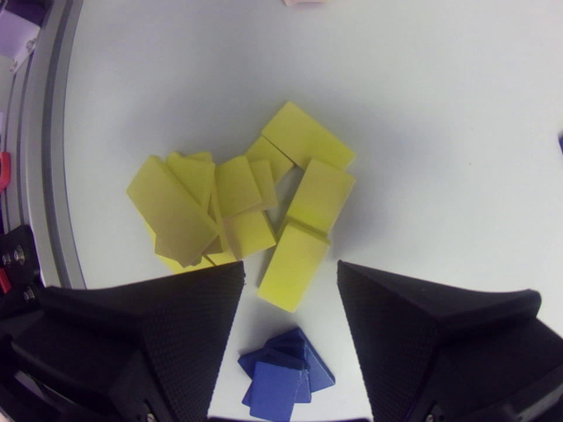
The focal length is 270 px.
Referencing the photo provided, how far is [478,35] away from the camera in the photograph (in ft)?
0.330

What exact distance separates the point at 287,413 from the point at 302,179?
4.58 inches

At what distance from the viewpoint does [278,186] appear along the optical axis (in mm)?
128

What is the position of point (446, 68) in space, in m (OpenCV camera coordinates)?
(0.087, -0.075, 0.108)

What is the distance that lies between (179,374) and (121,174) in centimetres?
12.9

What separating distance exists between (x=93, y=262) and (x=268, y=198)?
5.66 inches

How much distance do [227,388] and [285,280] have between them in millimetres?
94

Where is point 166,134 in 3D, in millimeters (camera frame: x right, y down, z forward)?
(-66, -43, 139)

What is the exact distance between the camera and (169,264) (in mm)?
135

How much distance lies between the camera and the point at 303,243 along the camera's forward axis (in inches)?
4.63

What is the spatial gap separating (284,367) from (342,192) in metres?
0.083

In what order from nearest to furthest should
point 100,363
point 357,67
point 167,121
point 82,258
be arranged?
point 100,363
point 357,67
point 167,121
point 82,258

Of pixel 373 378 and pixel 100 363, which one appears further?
pixel 373 378

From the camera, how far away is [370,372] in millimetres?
88

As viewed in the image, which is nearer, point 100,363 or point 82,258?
point 100,363

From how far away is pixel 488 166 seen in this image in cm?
10.8

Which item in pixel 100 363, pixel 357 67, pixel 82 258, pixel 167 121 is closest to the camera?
pixel 100 363

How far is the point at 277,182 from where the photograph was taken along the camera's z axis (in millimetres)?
125

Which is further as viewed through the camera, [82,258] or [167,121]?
[82,258]

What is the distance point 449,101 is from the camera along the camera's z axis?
0.110 m

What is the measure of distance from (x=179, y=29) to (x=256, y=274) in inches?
6.21

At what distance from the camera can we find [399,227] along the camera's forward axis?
0.120 m

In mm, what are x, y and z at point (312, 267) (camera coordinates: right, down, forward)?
(14, 26, 119)
